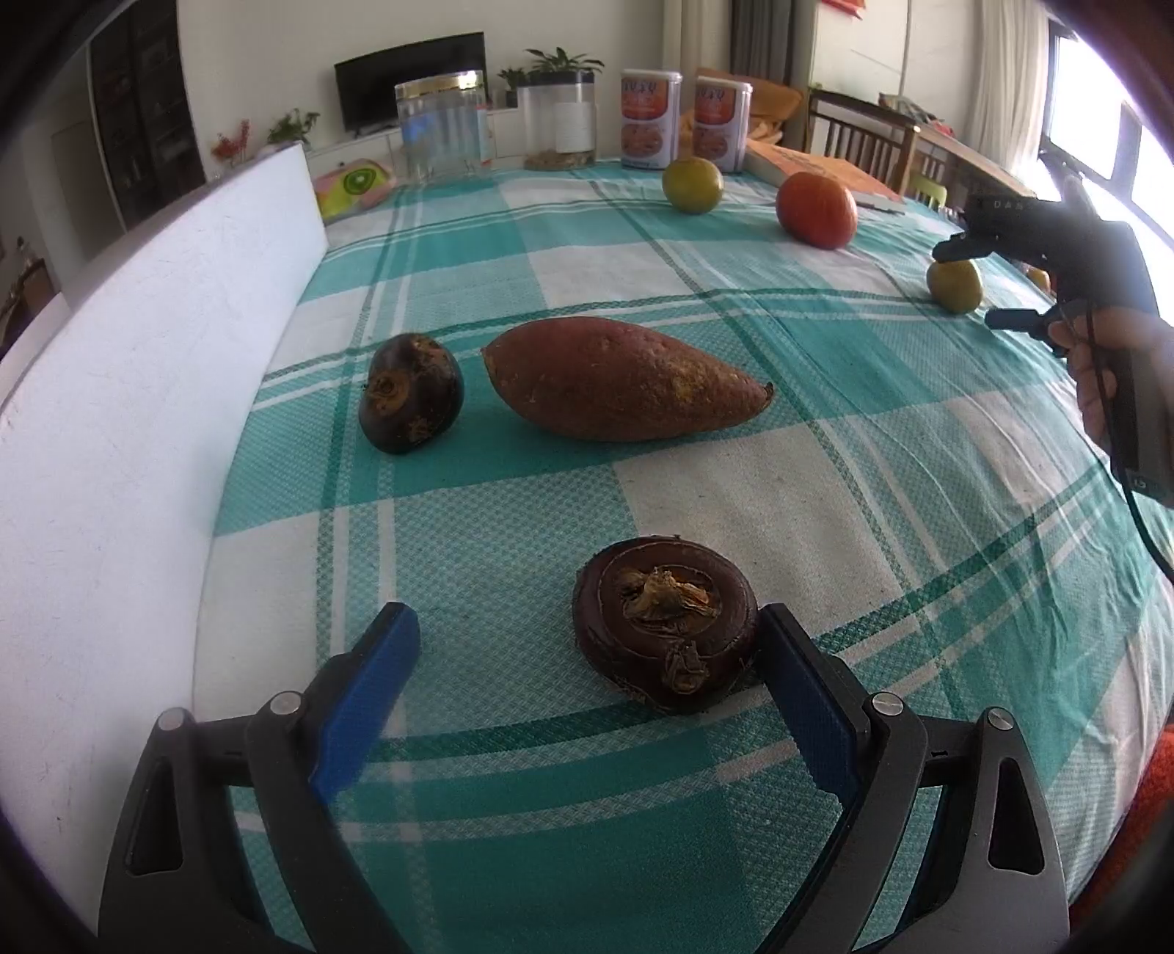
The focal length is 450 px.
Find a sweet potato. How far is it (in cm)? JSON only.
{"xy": [588, 379], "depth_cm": 13.0}
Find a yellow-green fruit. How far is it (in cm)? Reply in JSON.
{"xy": [690, 183], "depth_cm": 28.1}
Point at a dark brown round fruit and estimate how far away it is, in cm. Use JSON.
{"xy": [413, 395], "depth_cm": 14.0}
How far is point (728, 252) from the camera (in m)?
0.257
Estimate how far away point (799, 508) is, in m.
0.135
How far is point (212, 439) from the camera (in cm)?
13.8
